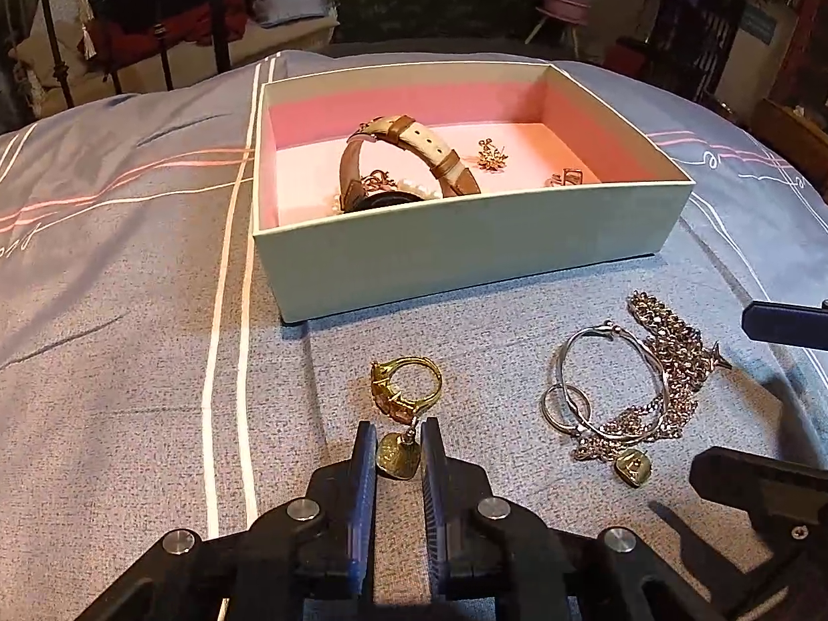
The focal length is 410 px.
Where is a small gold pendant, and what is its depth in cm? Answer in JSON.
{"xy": [398, 460], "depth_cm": 12.4}
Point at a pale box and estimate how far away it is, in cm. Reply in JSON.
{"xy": [467, 258], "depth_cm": 15.8}
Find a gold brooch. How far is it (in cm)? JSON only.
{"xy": [492, 152], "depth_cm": 23.0}
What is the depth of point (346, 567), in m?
0.066
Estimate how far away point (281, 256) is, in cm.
13.4
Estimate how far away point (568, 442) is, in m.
0.128
